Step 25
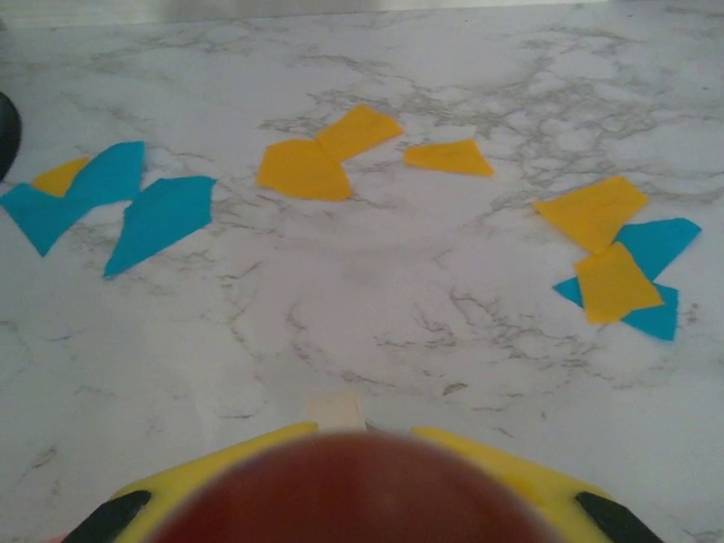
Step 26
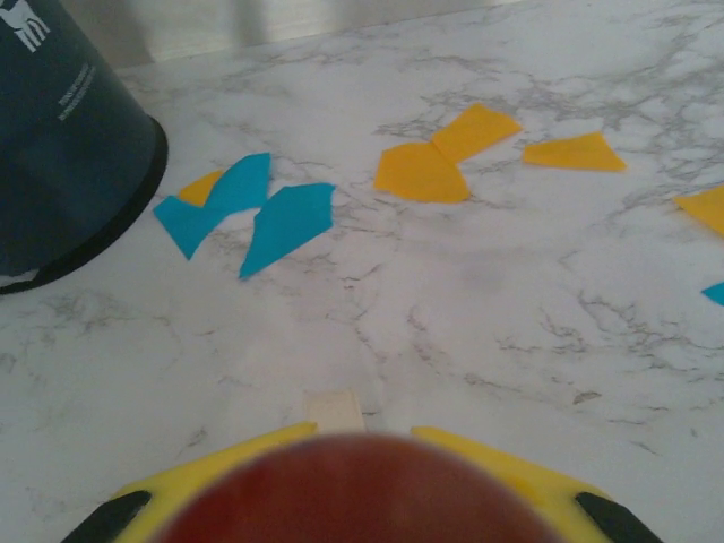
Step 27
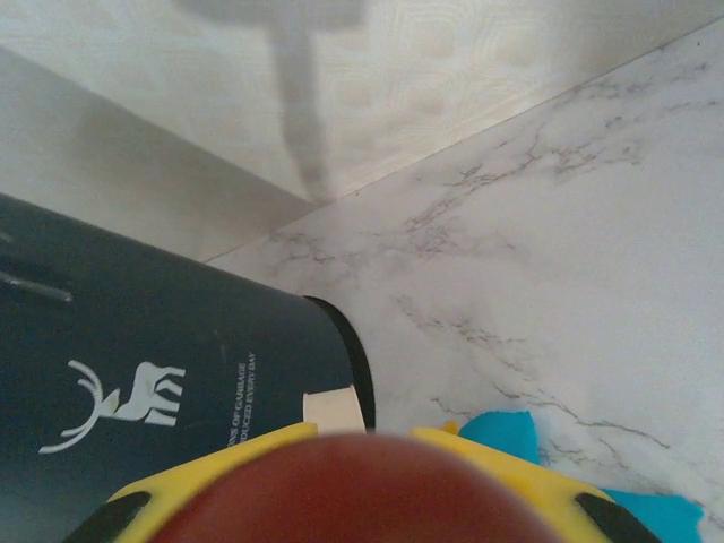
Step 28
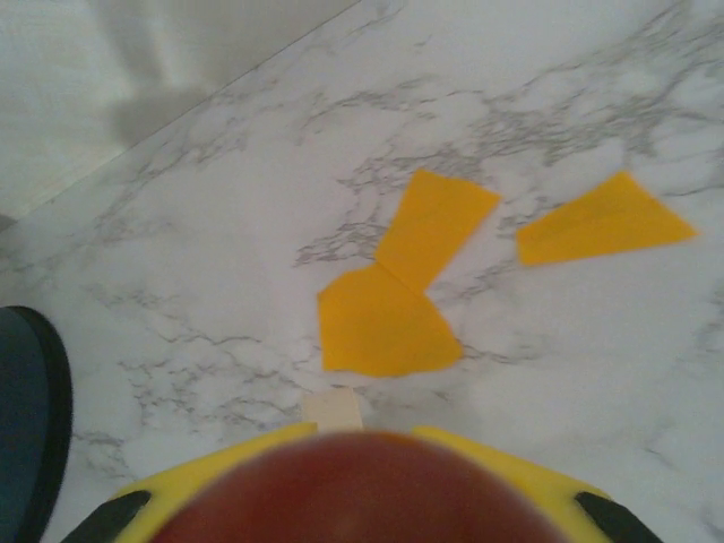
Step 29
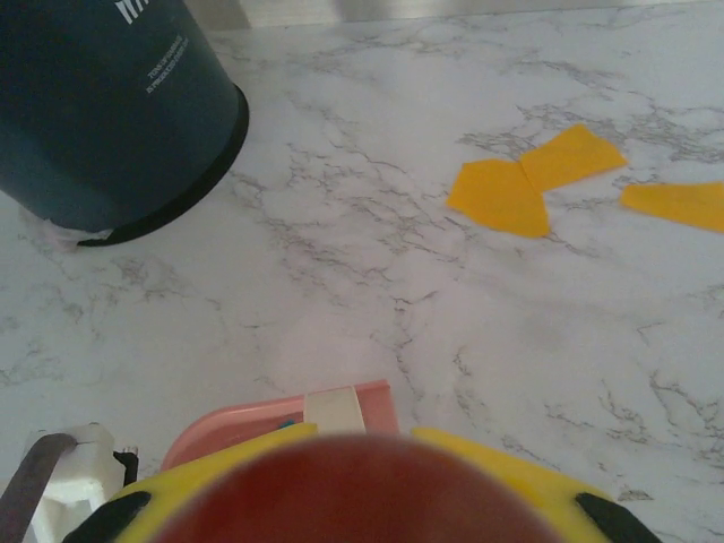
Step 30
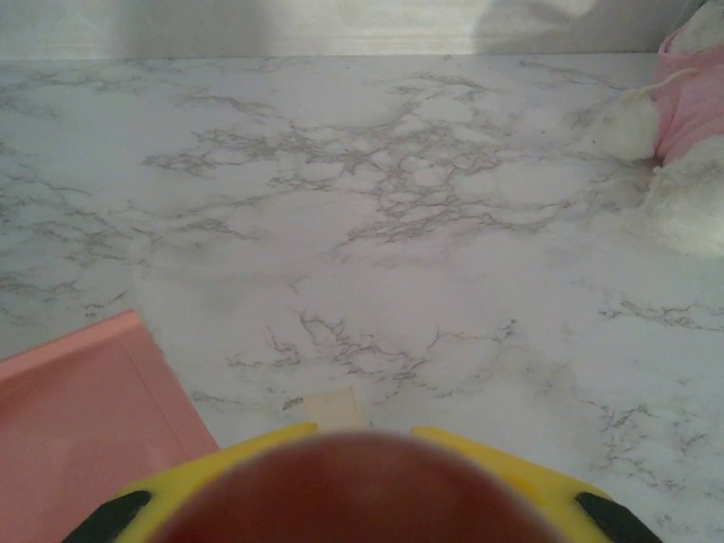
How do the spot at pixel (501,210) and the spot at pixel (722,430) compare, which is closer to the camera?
the spot at pixel (722,430)

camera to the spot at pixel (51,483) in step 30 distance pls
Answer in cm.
approximately 24.0 cm

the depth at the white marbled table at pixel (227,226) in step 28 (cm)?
approximately 29.8 cm

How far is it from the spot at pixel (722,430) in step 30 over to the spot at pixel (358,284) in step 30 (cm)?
approximately 24.4 cm

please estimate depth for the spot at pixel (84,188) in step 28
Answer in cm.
approximately 39.0 cm

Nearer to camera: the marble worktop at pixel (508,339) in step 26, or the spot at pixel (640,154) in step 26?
the marble worktop at pixel (508,339) in step 26

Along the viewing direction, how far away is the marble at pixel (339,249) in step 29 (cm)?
approximately 32.8 cm

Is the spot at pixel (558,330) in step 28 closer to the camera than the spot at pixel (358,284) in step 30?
yes

